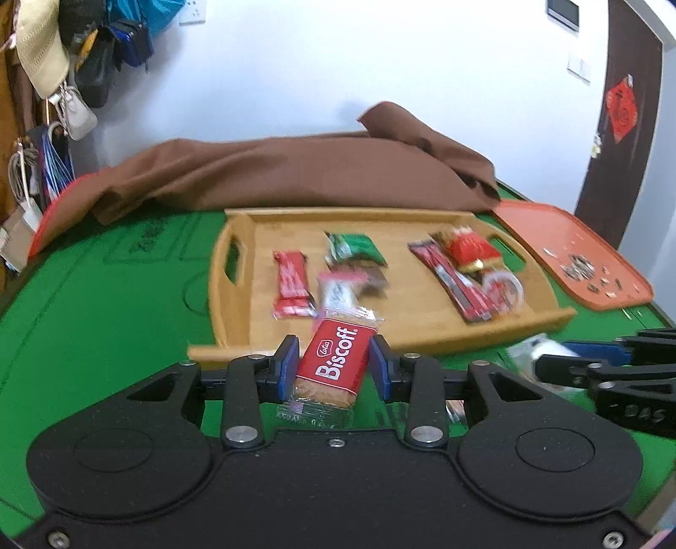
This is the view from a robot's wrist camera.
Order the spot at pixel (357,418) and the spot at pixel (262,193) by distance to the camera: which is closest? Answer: That would be the spot at pixel (357,418).
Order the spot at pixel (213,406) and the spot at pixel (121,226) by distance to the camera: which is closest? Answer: That would be the spot at pixel (213,406).
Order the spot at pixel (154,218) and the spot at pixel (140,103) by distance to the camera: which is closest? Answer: That would be the spot at pixel (154,218).
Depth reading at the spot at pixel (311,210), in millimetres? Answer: Approximately 429 millimetres.
